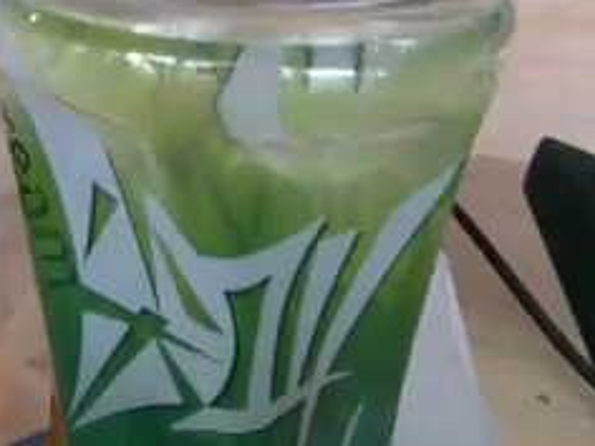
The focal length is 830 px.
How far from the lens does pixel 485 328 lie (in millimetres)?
300

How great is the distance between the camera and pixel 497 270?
33.4 centimetres

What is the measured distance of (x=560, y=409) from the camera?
0.270 m

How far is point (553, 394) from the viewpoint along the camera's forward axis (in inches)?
10.82

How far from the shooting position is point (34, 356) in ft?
0.782

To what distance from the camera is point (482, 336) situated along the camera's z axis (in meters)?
0.297

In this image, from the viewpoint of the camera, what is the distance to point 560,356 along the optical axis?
0.959ft

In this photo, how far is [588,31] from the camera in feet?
1.268

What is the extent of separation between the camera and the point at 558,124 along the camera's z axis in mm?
407

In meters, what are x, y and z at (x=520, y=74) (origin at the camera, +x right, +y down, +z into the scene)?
(0.098, -0.068, 0.398)
